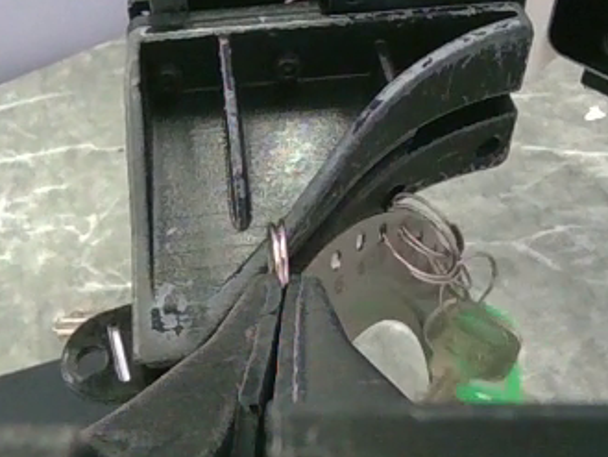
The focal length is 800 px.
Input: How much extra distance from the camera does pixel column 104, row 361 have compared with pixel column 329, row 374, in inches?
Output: 2.8 inches.
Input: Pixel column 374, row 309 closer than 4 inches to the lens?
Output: no
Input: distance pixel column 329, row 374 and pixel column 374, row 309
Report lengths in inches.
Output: Close to 3.9 inches.
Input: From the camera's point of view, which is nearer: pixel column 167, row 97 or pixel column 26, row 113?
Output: Pixel column 167, row 97, I think.
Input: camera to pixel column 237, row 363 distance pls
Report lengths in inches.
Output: I'd say 3.9 inches.
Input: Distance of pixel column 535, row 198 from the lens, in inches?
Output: Its depth is about 16.5 inches.
